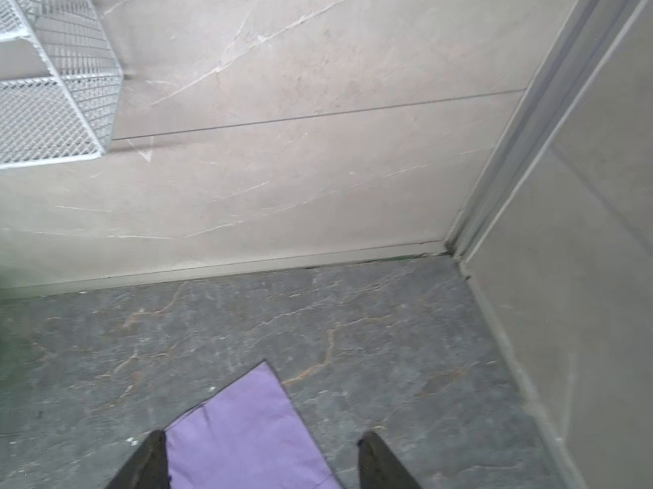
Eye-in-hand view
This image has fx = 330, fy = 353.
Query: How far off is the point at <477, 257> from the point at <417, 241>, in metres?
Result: About 0.092 m.
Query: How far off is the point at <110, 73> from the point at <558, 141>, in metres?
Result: About 0.471 m.
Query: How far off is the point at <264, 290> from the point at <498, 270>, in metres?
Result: About 0.347 m.
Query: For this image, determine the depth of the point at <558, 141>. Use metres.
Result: About 0.432 m.
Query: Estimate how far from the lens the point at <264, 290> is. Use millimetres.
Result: About 498 mm.
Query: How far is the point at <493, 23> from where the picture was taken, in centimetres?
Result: About 34.8 cm.
